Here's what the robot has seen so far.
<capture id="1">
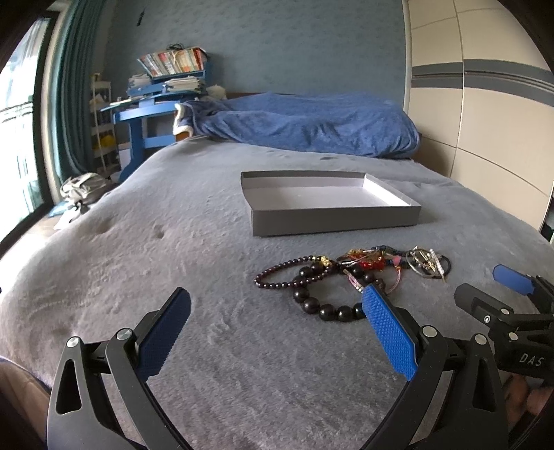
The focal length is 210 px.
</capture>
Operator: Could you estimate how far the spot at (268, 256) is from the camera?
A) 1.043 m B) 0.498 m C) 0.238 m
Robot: C)
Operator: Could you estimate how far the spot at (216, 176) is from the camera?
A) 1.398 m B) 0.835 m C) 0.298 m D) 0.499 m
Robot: D)
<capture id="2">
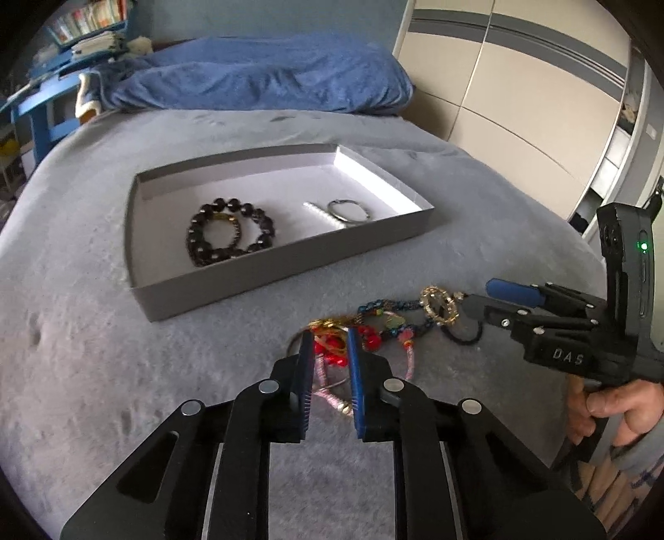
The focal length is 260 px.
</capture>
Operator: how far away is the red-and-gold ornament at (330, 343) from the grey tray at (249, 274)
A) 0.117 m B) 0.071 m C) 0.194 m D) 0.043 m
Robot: B)
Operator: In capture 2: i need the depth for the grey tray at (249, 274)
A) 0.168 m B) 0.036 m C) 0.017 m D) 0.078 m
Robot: A)
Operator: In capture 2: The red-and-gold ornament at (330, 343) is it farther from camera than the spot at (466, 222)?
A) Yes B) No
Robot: B)
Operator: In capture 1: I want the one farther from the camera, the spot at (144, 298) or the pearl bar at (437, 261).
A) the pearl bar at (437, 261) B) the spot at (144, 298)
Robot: A)
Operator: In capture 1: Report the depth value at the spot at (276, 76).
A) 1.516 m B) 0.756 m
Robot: A)
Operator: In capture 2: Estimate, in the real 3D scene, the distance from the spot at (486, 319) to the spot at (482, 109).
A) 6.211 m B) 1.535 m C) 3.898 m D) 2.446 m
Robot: B)
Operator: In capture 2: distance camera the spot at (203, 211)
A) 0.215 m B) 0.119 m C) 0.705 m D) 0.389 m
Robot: A)
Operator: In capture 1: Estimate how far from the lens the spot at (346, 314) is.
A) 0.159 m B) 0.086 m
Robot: A)
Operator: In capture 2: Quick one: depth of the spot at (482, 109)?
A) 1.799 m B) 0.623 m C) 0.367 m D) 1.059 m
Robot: D)
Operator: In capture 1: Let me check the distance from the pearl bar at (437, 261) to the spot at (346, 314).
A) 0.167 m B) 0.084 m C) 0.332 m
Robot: A)
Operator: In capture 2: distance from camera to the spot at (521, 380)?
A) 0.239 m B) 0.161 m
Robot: B)
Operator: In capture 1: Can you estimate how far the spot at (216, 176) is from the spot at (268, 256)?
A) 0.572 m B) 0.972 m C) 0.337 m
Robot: C)
